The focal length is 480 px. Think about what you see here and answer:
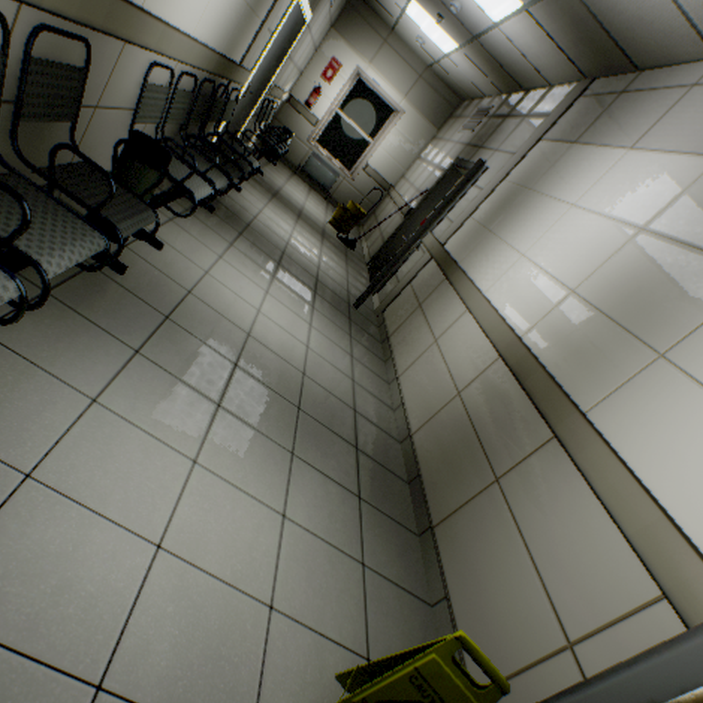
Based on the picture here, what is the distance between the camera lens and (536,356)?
124 inches

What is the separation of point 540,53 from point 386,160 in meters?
5.78

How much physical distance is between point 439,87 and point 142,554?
37.9ft

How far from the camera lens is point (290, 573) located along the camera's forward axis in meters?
1.95

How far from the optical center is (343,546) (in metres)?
2.33

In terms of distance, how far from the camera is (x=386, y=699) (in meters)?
1.44

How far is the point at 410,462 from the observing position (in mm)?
3536

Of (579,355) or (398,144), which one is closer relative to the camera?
(579,355)

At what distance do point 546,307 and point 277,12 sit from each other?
14.0ft

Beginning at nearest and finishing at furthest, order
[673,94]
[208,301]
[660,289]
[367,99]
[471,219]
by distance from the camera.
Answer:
[660,289], [208,301], [673,94], [471,219], [367,99]

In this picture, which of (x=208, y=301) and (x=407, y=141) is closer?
(x=208, y=301)

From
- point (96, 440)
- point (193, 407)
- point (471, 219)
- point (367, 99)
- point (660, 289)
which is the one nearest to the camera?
point (96, 440)

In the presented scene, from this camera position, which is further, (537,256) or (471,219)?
(471,219)

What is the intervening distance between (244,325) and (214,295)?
0.32m

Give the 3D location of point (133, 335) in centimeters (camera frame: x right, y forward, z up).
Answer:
(-116, 246, 8)

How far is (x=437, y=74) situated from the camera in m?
10.6

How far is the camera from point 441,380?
4.00m

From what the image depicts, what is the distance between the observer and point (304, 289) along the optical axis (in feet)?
17.0

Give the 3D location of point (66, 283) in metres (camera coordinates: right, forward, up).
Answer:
(-1.48, 2.39, 0.35)

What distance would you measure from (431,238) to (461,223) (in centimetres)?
59

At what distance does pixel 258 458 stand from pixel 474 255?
11.7ft

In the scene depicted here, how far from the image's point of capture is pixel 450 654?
4.61ft

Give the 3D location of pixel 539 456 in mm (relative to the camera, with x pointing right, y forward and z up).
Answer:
(990, 2624, -578)
